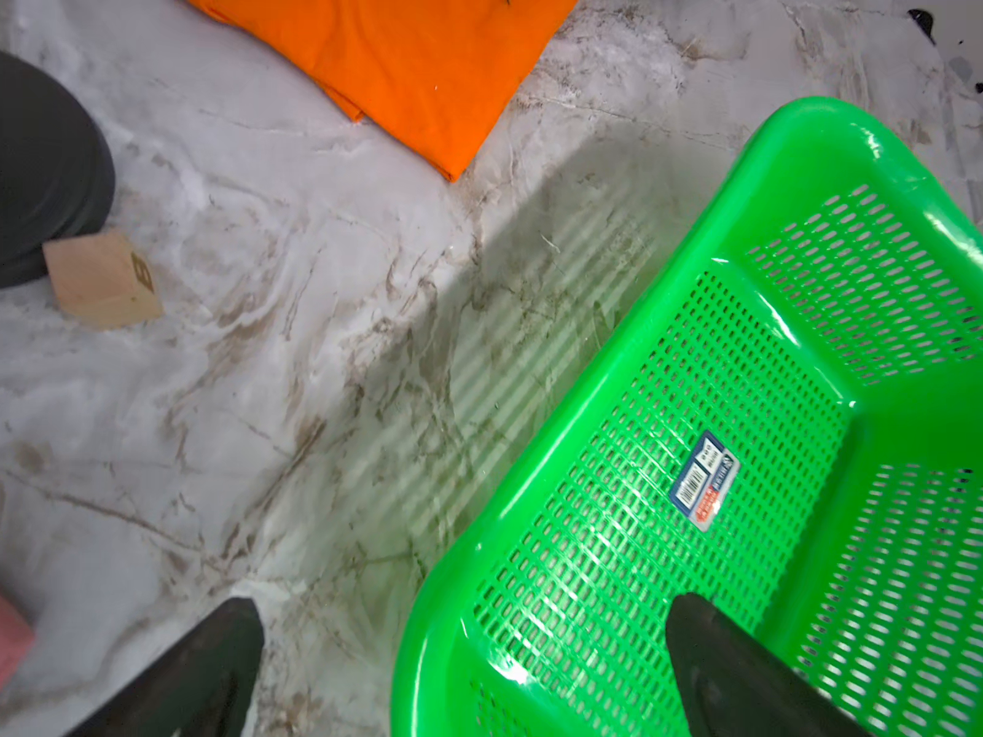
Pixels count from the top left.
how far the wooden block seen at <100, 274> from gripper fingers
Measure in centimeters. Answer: 20.5 cm
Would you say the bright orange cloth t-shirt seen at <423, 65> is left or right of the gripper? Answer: Left
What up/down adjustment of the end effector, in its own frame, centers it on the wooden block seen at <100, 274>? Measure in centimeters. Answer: Up by 4.5 cm
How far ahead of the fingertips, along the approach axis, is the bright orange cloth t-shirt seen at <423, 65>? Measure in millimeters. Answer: 253 mm
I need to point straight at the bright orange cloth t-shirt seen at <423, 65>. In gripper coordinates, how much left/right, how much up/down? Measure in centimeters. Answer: Left by 2.8 cm, up by 13.6 cm
